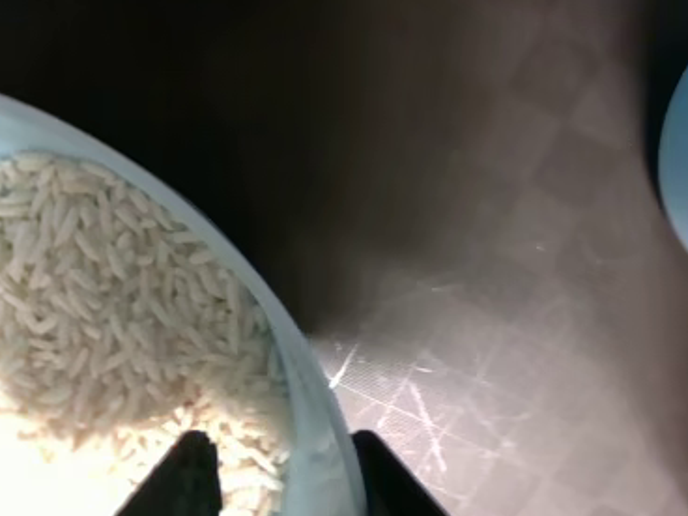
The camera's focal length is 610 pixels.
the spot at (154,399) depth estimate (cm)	9.9
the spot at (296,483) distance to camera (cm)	9.7
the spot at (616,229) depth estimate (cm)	11.4
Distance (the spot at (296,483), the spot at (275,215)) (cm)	4.5
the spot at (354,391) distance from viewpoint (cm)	11.8
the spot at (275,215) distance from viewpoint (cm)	10.7
